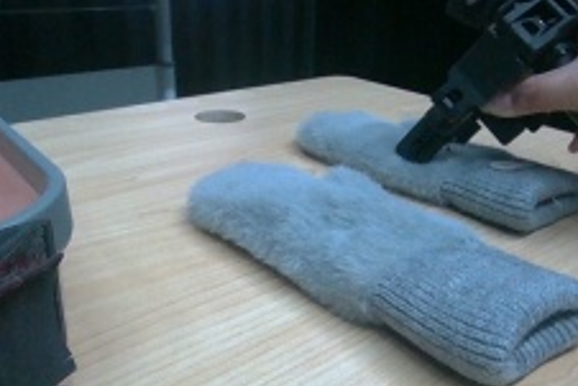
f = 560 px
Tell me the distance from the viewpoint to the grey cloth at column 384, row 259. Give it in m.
0.245 m
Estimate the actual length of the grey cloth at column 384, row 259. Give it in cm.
20.5 cm
